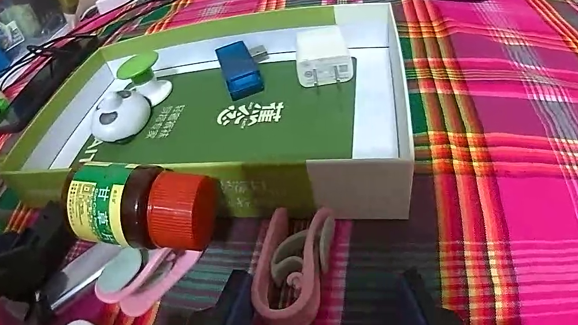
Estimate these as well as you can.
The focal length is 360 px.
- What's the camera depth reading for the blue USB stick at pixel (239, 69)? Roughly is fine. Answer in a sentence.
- The blue USB stick at pixel (239, 69) has a depth from the camera of 8 in.
